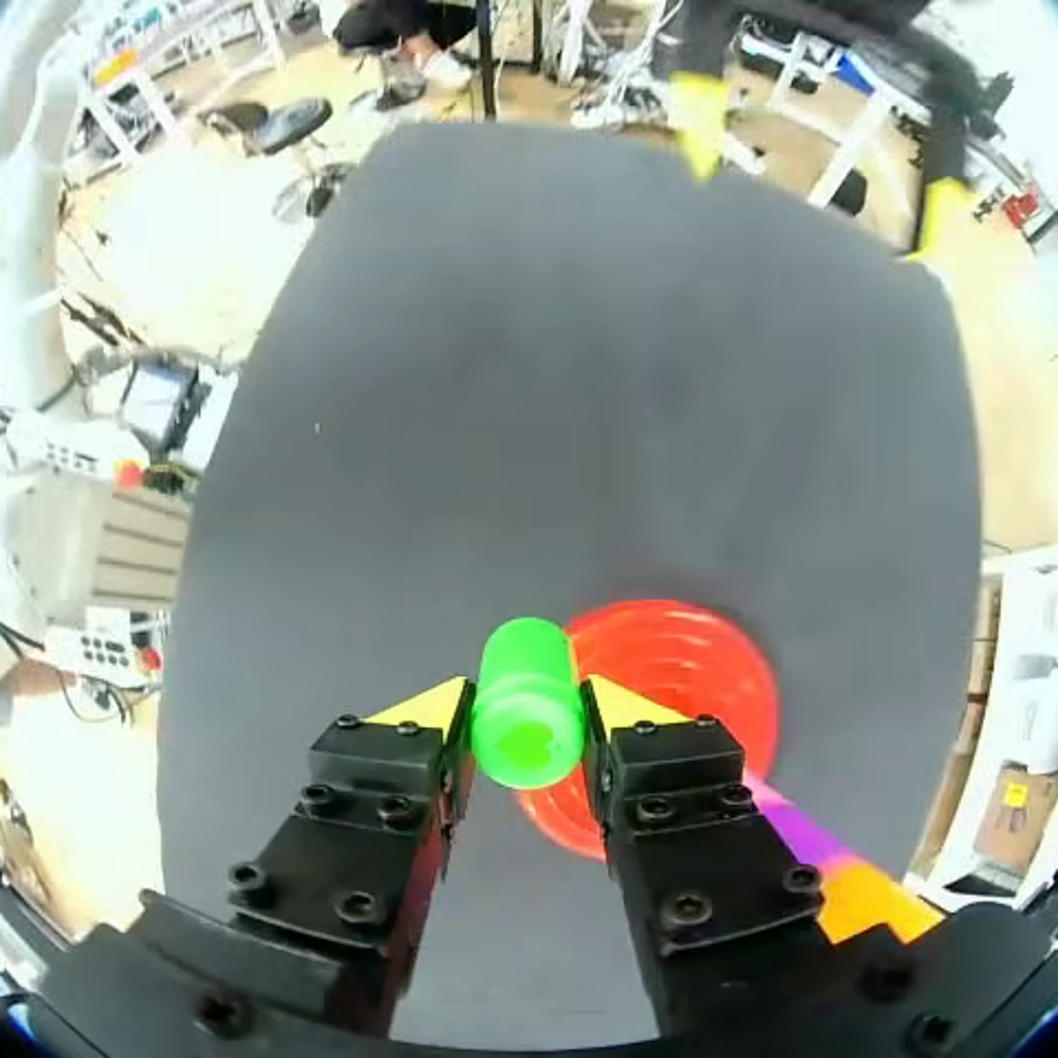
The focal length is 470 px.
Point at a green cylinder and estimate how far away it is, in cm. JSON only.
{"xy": [521, 702], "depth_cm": 9.0}
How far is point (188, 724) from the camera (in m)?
0.254
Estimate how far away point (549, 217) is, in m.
0.330
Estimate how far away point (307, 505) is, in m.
0.285
